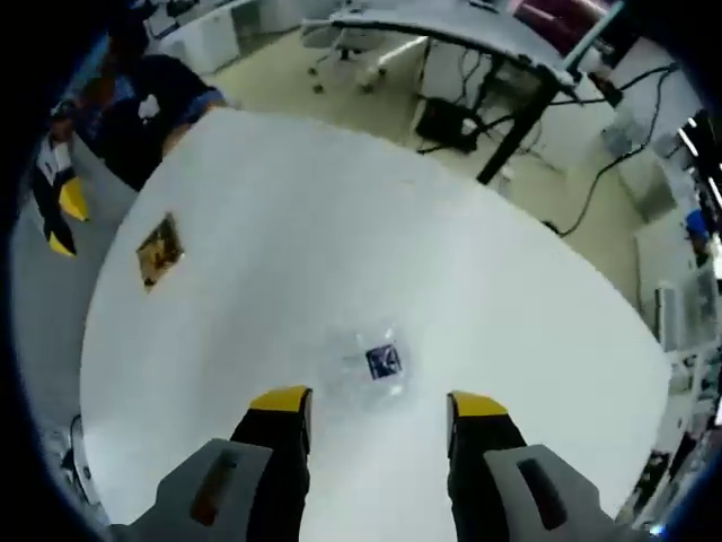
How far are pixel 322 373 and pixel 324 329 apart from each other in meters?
0.03

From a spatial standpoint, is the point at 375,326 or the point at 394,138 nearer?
the point at 375,326

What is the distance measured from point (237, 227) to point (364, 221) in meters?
0.11

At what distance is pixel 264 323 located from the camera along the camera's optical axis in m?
0.16

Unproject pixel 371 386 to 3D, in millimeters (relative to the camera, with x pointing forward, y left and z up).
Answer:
(159, 3, -74)

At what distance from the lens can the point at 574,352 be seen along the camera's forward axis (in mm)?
182

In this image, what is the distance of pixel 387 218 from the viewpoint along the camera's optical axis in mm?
191

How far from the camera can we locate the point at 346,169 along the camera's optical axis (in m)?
0.20

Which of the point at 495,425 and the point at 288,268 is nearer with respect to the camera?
the point at 495,425

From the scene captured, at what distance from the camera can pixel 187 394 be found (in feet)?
0.45

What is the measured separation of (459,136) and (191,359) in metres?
1.42

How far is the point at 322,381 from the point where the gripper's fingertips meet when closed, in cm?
5.9

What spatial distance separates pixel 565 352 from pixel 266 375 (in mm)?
275

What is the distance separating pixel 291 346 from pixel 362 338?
52 millimetres

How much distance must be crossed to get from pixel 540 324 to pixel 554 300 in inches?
1.31

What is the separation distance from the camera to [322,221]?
184 mm

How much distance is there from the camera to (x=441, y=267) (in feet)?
0.61

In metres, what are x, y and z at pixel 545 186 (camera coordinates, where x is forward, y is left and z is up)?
(1.189, -1.107, 0.624)

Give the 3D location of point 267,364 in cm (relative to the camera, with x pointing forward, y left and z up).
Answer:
(15.4, 7.9, -5.9)

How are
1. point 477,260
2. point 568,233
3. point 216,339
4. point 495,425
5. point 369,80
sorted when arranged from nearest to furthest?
point 495,425, point 216,339, point 477,260, point 568,233, point 369,80

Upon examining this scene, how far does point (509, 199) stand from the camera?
1109mm

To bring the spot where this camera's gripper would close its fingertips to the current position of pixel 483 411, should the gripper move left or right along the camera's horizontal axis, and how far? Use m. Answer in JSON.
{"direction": "right", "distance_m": 0.032}

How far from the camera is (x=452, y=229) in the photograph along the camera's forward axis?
0.641 feet

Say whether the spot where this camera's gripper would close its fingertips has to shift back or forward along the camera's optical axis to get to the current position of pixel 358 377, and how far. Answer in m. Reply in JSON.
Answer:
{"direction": "forward", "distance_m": 0.032}

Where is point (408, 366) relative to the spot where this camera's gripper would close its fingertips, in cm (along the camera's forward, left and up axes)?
(3.7, -1.2, -0.6)

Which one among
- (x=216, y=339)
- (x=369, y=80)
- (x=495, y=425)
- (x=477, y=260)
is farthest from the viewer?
(x=369, y=80)

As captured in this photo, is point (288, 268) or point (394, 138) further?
point (394, 138)
